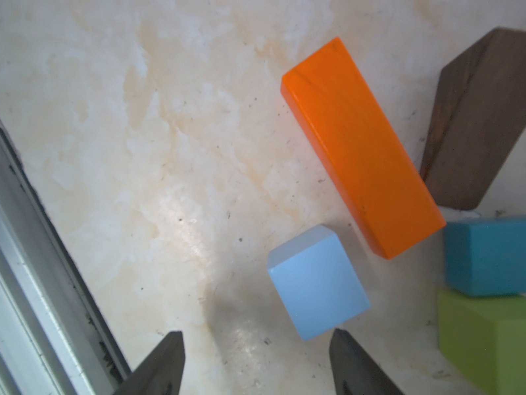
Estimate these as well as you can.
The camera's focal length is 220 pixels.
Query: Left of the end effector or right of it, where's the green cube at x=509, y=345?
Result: right
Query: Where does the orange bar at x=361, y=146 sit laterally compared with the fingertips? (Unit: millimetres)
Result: right by 42 millimetres
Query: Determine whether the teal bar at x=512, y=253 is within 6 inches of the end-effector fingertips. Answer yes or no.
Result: yes
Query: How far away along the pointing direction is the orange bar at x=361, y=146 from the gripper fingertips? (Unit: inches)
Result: about 1.2 inches
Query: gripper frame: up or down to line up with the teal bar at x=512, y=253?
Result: up
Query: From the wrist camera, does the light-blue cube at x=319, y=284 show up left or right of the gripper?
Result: right
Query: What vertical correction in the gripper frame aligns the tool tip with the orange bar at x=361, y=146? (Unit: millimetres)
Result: up by 69 millimetres
